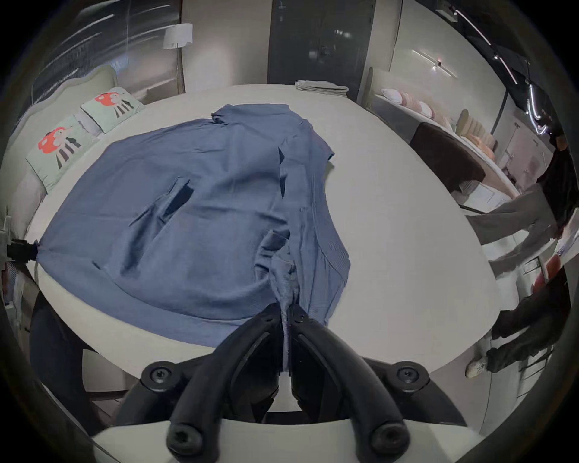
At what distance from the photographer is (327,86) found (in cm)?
72.5

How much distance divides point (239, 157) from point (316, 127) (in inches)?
8.99

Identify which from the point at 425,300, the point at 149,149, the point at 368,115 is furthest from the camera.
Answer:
the point at 368,115

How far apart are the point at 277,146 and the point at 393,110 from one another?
7.170 ft

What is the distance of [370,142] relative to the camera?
339 millimetres

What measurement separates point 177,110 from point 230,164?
0.612 m

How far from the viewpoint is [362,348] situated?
0.113 meters

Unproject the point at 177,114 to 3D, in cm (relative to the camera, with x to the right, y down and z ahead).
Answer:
(-40.0, -42.1, 43.0)

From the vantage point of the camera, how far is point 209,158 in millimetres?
228

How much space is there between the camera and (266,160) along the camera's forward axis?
0.711ft

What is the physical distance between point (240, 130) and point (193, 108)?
43.6 centimetres

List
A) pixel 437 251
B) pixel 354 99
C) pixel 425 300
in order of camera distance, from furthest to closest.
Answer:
pixel 354 99 > pixel 437 251 > pixel 425 300

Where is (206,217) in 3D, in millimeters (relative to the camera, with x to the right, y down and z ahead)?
(-90, -17, 172)

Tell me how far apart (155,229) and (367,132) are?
0.506m

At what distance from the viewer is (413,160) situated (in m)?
0.325

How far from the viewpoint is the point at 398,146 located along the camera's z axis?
36.0cm

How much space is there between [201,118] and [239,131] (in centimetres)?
22.3

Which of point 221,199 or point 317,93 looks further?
point 317,93

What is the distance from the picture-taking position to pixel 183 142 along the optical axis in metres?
0.270

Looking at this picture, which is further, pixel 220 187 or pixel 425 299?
pixel 220 187

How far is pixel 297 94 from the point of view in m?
0.635

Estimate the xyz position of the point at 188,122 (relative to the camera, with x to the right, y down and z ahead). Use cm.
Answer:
(-25.5, -27.7, 32.5)

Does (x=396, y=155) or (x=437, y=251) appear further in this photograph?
(x=396, y=155)
